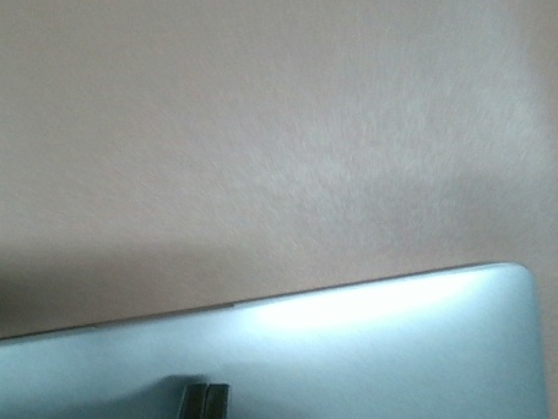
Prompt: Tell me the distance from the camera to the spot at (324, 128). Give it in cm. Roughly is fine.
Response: The depth is 20 centimeters.

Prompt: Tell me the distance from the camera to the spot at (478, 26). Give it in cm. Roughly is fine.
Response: The depth is 21 centimeters.

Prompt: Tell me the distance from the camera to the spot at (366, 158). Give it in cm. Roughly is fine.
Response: The depth is 20 centimeters.

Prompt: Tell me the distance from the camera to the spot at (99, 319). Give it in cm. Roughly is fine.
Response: The depth is 18 centimeters.

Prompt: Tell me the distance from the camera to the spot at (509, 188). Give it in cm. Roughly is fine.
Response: The depth is 21 centimeters.

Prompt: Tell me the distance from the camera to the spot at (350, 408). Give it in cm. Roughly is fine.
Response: The depth is 19 centimeters.

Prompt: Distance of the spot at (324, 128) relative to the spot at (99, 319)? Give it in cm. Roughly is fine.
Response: 12 centimeters

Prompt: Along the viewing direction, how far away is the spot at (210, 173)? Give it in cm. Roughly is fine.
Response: Approximately 19 centimeters.

